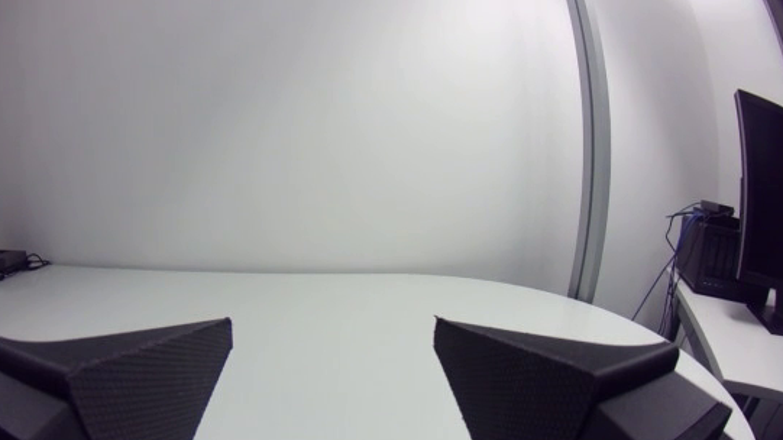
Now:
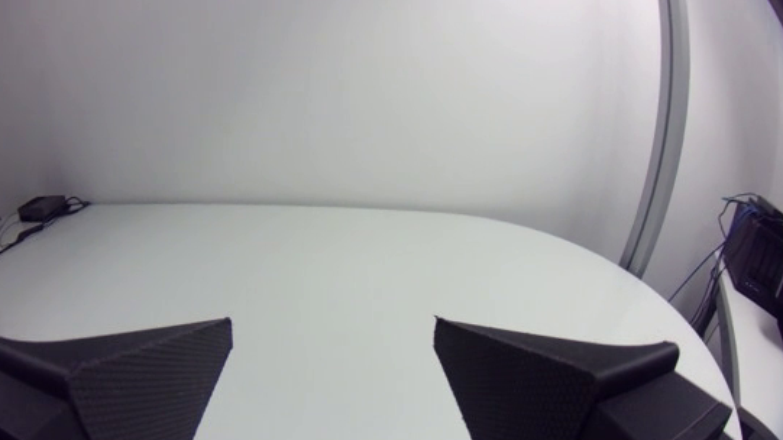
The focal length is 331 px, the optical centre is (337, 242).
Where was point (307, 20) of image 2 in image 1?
[261, 94]
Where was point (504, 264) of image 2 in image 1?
[450, 305]
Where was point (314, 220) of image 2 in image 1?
[266, 282]
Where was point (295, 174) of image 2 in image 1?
[248, 240]
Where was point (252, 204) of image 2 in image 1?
[207, 270]
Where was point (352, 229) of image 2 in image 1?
[301, 287]
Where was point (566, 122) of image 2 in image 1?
[501, 173]
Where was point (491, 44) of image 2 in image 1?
[425, 108]
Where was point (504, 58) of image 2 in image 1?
[437, 120]
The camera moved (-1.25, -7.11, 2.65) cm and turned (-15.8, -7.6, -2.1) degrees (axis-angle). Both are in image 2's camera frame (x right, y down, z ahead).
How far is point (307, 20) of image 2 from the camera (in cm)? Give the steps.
In image 1: (261, 94)
Lens distortion: too large to triangulate
Depth by eye ≈ 58.2 cm
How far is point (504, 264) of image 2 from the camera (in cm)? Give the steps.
In image 1: (450, 305)
Lens distortion: too large to triangulate
Depth by eye ≈ 53.9 cm
